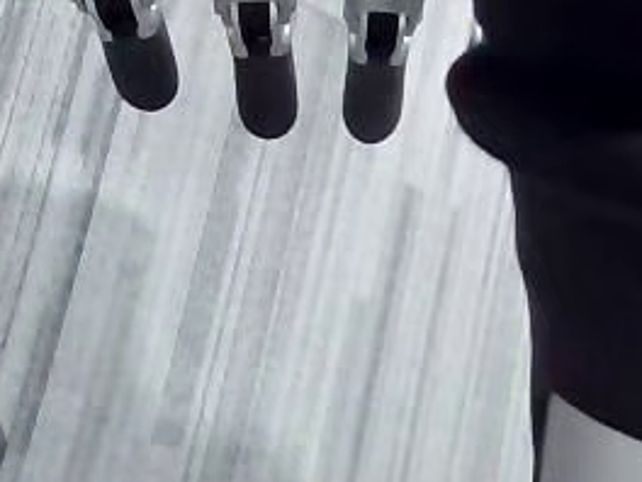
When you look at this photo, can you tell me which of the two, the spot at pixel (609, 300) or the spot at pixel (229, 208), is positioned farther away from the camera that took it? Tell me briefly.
The spot at pixel (229, 208) is the farther one.
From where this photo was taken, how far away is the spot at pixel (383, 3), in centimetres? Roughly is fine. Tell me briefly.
Approximately 15 cm.
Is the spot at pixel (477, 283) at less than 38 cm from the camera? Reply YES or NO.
NO
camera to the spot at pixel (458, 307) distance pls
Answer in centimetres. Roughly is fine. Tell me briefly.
The camera is 88 cm from the spot at pixel (458, 307).
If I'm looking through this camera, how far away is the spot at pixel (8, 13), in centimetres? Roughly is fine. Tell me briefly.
Its depth is about 64 cm.
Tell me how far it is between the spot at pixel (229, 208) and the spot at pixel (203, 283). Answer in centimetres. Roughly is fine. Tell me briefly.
Around 8 cm, point to point.
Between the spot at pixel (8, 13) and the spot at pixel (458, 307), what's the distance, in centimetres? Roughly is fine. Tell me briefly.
Looks like 56 cm.
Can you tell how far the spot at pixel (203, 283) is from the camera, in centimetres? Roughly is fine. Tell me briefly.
I'd say 71 cm.
